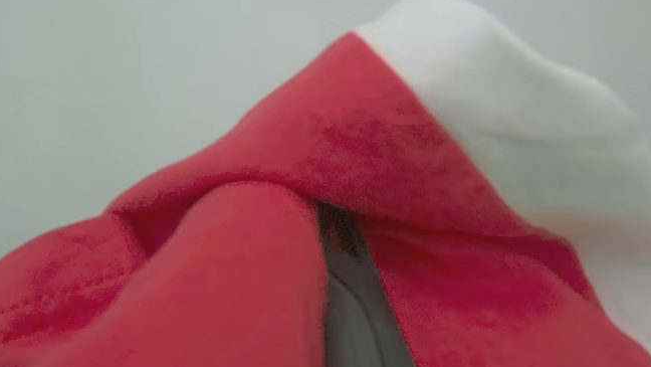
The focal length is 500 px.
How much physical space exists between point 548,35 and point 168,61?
47.4 cm

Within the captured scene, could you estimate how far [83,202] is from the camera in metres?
0.708

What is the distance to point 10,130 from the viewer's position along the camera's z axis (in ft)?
2.212

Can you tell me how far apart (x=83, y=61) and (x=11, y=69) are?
0.350 feet

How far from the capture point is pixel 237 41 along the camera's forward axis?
2.001 feet

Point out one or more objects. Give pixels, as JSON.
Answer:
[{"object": "fabric", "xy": [235, 278]}]

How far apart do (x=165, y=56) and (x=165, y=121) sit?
0.087 meters

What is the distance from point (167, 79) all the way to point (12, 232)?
1.168 ft

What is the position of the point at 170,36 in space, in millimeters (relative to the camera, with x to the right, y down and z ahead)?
(-199, -188, 612)

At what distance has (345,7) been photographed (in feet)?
1.923

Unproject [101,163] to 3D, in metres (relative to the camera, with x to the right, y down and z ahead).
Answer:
(-0.316, -0.029, 0.684)

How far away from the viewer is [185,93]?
2.095ft

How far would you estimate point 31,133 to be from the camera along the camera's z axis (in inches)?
26.51

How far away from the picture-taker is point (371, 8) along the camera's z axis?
0.582 metres

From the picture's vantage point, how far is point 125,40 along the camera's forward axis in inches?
24.32
